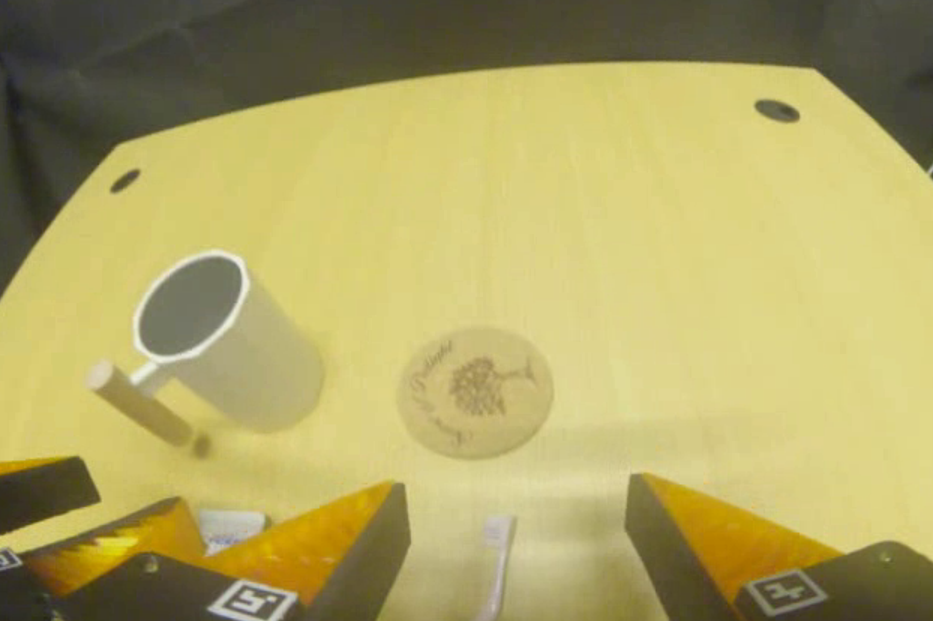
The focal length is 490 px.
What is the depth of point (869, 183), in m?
0.358
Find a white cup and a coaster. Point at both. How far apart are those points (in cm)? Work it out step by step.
White cup: pixel (221, 344), depth ≈ 19.7 cm
Coaster: pixel (474, 386), depth ≈ 28.4 cm
Difference in the image plane ≈ 11.6 cm
Depth difference = 28.4 − 19.7 = 8.7 cm
Straight-line distance = √(difference in the image plane² + depth difference²) = √(11.6² + 8.7²) = 14.5 cm
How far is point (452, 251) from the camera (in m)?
0.367
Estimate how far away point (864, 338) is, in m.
0.263
